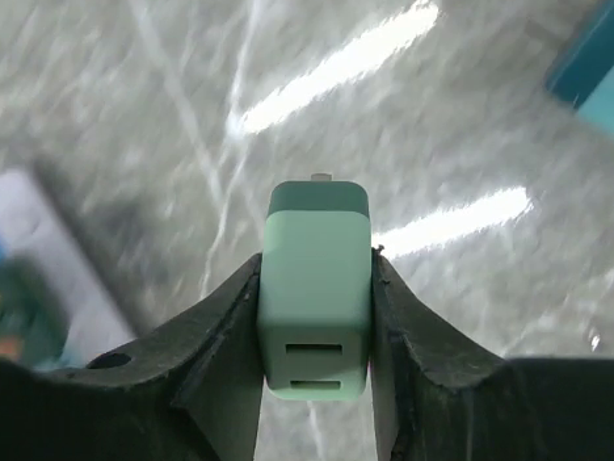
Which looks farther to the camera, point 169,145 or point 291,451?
point 291,451

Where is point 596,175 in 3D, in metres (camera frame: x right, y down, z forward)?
(0.107, -0.020, 0.183)

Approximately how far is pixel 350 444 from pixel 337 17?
9.77 inches

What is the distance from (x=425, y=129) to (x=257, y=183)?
92 millimetres

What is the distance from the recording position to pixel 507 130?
191 millimetres

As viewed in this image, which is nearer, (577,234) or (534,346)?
(577,234)

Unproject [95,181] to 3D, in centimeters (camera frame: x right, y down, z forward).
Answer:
(-12.8, -3.0, 31.8)

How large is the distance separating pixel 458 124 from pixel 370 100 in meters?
0.04

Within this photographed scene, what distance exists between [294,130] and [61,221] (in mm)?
200

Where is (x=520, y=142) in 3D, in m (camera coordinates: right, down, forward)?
(0.081, -0.034, 0.191)

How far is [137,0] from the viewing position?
0.24 metres

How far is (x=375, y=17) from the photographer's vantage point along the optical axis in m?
0.19

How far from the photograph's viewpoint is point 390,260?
0.801ft

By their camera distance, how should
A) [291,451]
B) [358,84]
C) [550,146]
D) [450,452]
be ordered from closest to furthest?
[450,452] < [550,146] < [358,84] < [291,451]

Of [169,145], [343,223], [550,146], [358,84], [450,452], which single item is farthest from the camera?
[169,145]

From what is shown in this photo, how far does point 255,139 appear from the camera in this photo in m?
0.25

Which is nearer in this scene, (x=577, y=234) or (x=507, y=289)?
(x=577, y=234)

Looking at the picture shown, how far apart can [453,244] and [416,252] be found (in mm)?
18

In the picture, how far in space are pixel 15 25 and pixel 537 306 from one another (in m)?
0.31

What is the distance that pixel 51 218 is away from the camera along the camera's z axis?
31.7cm

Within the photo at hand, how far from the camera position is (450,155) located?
0.677 ft

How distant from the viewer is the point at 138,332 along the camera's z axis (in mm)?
372

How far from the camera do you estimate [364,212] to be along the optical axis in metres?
0.13
